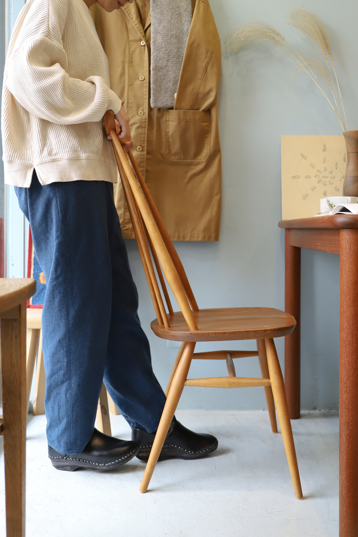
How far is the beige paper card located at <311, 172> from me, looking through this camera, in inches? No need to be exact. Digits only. 86
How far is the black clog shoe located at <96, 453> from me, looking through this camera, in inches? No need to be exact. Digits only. 69
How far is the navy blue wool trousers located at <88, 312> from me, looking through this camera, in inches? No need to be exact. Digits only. 65
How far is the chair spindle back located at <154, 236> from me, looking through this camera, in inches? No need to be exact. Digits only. 62
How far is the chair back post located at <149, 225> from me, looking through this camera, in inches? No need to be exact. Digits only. 62
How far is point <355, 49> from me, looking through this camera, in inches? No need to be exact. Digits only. 85
